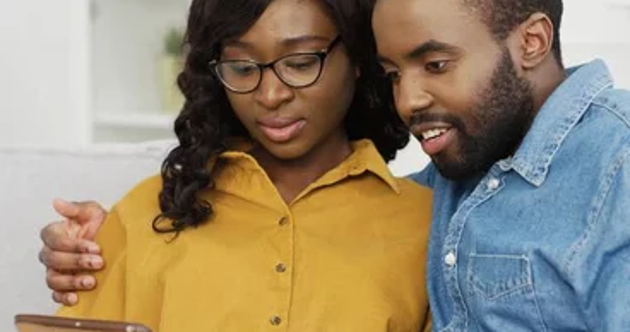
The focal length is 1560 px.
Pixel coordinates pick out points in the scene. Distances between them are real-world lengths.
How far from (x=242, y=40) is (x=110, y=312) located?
366 mm

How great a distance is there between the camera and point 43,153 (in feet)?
7.52

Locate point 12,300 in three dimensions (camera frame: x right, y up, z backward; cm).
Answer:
(-43, -19, -224)

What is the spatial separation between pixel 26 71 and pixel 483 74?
10.1 feet

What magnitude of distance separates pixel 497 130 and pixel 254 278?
14.7 inches

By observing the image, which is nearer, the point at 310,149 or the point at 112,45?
the point at 310,149

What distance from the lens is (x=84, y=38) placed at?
14.3ft

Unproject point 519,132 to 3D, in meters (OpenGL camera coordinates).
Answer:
(0.21, 0.03, -1.61)

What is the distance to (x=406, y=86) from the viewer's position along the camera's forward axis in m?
1.58

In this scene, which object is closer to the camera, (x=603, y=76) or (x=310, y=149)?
(x=603, y=76)

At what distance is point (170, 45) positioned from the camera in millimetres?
4357

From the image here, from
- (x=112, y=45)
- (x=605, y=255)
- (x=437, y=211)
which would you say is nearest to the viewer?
(x=605, y=255)

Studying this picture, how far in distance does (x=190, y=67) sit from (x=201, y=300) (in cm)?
28

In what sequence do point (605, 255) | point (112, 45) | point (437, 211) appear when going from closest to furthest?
point (605, 255) < point (437, 211) < point (112, 45)

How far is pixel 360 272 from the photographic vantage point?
181cm

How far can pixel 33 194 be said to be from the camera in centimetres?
226

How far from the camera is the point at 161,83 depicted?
14.4 feet

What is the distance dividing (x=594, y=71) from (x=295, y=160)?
1.46 ft

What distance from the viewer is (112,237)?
191cm

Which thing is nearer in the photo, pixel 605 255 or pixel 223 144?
pixel 605 255

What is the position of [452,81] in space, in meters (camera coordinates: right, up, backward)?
(0.14, 0.08, -1.56)

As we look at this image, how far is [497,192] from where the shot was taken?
1605 millimetres

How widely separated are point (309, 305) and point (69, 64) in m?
2.72
